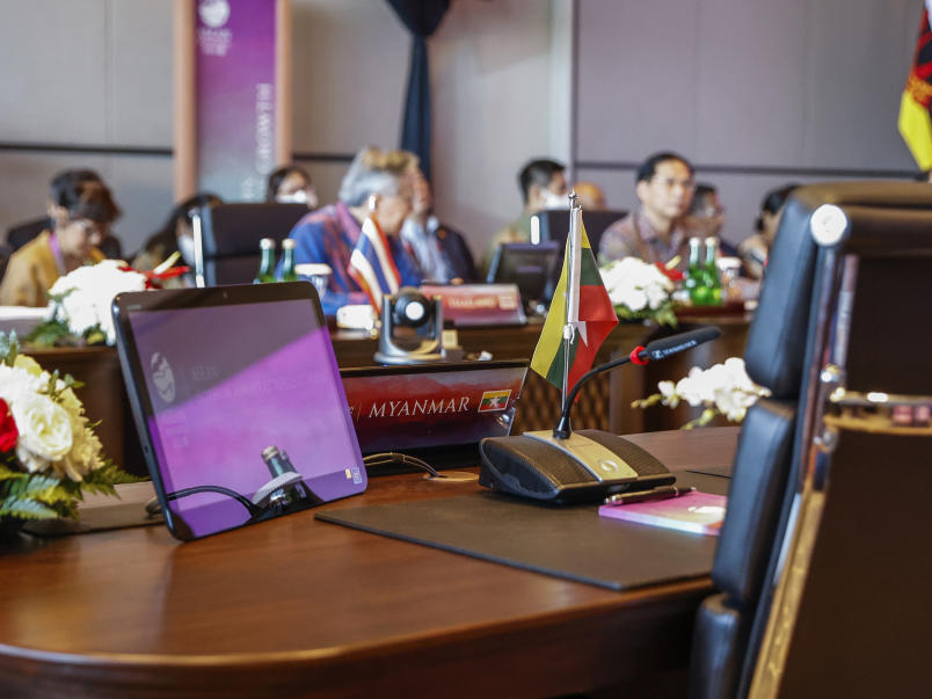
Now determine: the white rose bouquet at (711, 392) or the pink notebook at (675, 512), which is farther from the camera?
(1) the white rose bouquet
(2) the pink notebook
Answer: (1)
